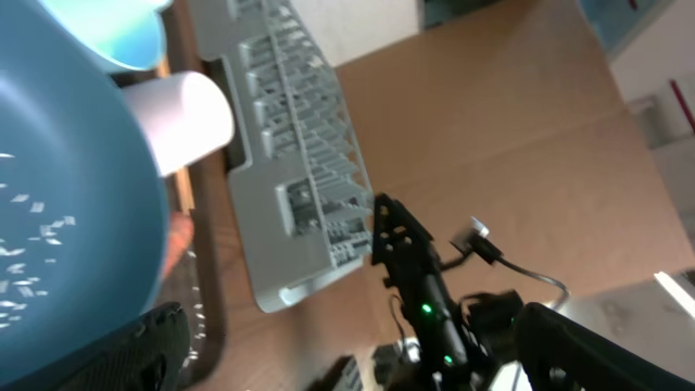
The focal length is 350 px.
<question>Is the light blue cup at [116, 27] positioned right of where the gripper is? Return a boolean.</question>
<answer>False</answer>
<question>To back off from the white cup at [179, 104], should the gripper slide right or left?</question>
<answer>right</answer>
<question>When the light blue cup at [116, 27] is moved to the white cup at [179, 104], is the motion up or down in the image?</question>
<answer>down</answer>
